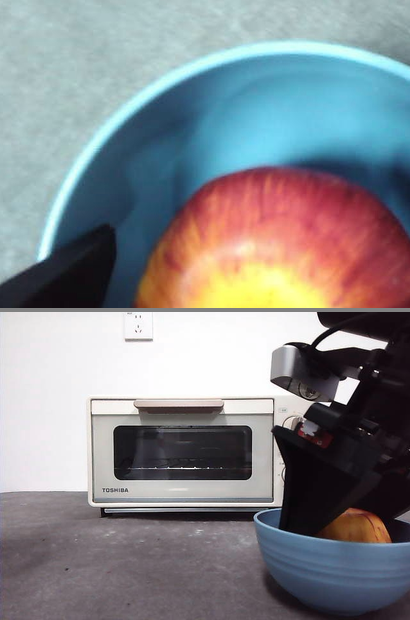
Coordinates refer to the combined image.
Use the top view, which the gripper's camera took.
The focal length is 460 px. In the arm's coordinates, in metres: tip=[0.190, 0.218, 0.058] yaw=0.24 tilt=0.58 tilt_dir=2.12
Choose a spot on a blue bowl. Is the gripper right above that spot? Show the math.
Blue bowl: at (267, 103)
Going straight down, the gripper lands at: (269, 238)
Error right in the picture ≈ -0.002 m
Error up in the picture ≈ 0.038 m
Picture right, in the arm's axes = (cos(yaw), sin(yaw)) = (cos(0.24), sin(0.24)) = (0.971, 0.238)
Picture up, in the arm's axes = (-sin(yaw), cos(yaw)) = (-0.238, 0.971)
Move = error right × picture right + error up × picture up = -0.002 × (0.971, 0.238) + 0.038 × (-0.238, 0.971) = (-0.011, 0.036) m
New position = tip + move = (0.190, 0.218) + (-0.011, 0.036) = (0.179, 0.254) m
Length of the move = √((-0.011)² + 0.036²) = 0.038 m
Lined up (within 0.02 m)? 0.038 ≥ 0.02, so no
